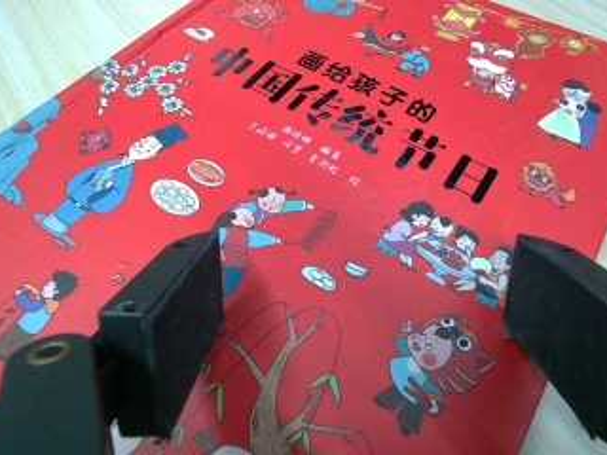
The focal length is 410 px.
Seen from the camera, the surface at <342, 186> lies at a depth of 0.12 meters.
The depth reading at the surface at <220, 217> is 0.12 meters.
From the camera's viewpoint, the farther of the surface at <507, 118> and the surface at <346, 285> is the surface at <507, 118>.
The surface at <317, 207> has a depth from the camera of 0.12 meters.
